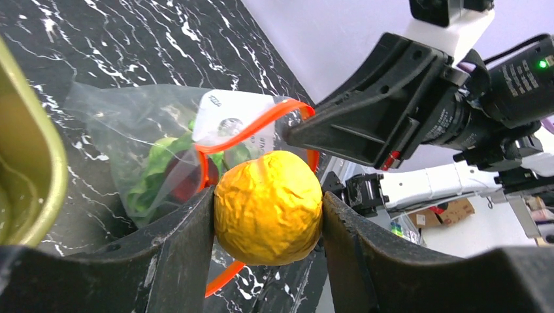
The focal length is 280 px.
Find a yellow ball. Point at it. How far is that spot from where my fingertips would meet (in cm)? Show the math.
Where the fingertips would meet: pixel (268, 194), depth ~ 14.9 cm
Yellow ball: pixel (268, 212), depth ~ 11.5 cm
Forward = object depth - fingertip depth = 11.5 - 14.9 = -3.4 cm
Right of the fingertips ~ 0.0 cm
Down from the fingertips ~ 0.3 cm
Distance = sqrt(forward**2 + right**2 + down**2) = sqrt((-3.4)**2 + 0.0**2 + 0.3**2) = 3.4 cm
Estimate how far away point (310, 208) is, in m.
0.118
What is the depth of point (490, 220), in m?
2.679
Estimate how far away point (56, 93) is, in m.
0.346
